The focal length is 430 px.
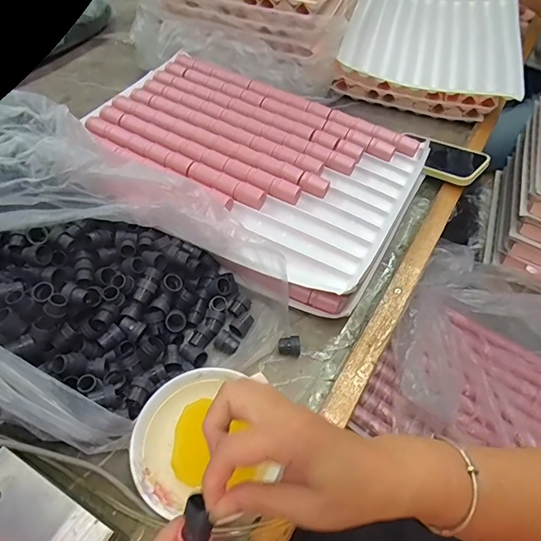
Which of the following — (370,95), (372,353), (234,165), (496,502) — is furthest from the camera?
(370,95)

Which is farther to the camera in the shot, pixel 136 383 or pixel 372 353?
pixel 372 353

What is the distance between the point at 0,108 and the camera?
19.21 inches

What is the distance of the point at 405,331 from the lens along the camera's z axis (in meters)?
0.715

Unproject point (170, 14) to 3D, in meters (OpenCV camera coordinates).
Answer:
(-0.170, -0.435, 0.735)

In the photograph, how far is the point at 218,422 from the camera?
0.276m

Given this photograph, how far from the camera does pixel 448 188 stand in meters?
0.625

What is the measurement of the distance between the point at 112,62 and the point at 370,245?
2.114ft

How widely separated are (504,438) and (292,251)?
475 mm

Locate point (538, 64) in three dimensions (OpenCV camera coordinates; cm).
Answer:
(68.2, -52.5, 110.0)

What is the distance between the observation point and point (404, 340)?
0.707 meters

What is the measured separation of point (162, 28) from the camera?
28.63 inches

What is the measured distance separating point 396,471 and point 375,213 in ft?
1.118

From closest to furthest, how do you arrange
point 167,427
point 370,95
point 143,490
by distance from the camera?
point 143,490
point 167,427
point 370,95

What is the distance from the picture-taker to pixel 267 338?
0.478 m

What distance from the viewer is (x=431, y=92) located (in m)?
0.725

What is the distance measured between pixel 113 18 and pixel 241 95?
0.484 metres

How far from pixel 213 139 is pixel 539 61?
980 millimetres

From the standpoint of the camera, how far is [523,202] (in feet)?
2.357

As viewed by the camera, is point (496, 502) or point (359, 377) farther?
point (359, 377)

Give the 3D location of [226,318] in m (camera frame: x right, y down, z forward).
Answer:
(-0.050, 0.055, 0.493)

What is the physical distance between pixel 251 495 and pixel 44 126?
0.459 metres

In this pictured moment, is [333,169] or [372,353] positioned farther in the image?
[333,169]
